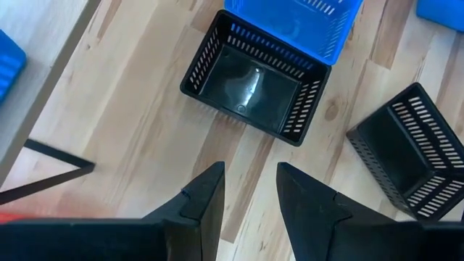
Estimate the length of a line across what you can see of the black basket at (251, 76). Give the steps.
Real size ~ 15.5 cm
Opposite edges: (198, 48), (316, 107)
Apparent size = sqrt((316 - 198)**2 + (107 - 48)**2) = 132 px
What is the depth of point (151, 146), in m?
0.31
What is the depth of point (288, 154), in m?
0.33
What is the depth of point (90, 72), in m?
0.31
